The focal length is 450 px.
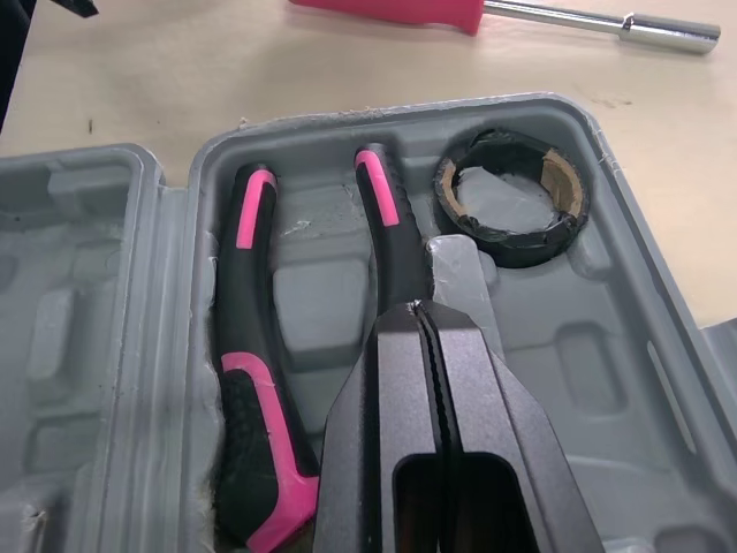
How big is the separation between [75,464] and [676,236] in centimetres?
17.5

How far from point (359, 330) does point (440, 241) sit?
0.104 ft

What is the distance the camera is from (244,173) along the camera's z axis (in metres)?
0.13

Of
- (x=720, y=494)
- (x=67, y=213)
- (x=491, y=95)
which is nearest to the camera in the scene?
(x=720, y=494)

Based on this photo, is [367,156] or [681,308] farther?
[367,156]

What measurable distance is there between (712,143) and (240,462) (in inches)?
6.80

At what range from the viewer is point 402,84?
16.9cm

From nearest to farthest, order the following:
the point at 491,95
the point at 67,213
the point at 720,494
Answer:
the point at 720,494 → the point at 67,213 → the point at 491,95

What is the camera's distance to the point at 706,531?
0.09 meters

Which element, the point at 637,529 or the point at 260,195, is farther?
the point at 260,195

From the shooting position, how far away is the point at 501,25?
0.18 m

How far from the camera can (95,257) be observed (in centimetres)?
13.4

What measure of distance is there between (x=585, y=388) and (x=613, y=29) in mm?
146

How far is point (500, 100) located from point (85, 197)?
4.99 inches

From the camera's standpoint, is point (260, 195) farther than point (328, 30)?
No

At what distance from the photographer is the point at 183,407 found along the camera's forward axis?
0.10 meters

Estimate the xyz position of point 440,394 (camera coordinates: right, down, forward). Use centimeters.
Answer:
(1.0, 1.7, 6.6)

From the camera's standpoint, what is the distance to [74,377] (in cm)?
11.9

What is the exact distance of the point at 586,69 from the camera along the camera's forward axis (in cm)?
16.8

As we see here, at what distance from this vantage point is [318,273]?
12.8 cm

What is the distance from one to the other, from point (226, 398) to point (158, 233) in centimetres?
5.0

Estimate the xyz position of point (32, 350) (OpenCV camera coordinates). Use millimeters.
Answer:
(-89, 20, 119)

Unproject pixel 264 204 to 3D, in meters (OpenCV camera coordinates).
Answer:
(-0.030, -0.020, 0.128)
